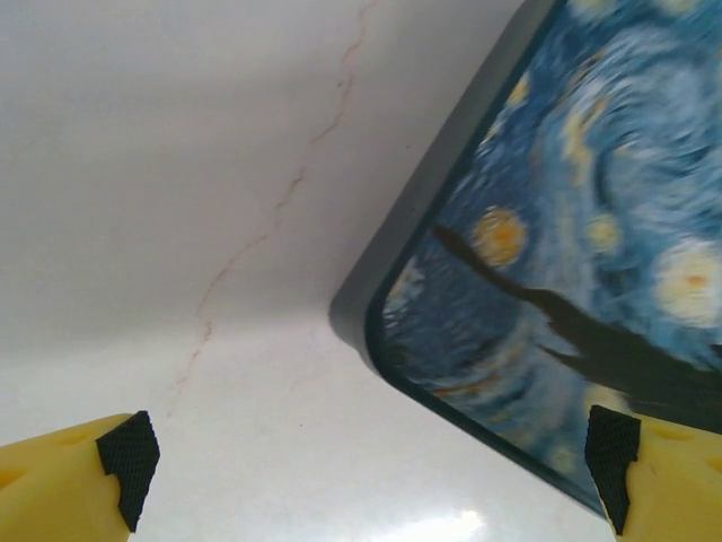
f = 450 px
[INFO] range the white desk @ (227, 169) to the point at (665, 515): 0.153m
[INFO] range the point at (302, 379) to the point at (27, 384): 0.090m
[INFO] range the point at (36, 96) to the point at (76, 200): 0.038m
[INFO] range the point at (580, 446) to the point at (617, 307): 0.033m
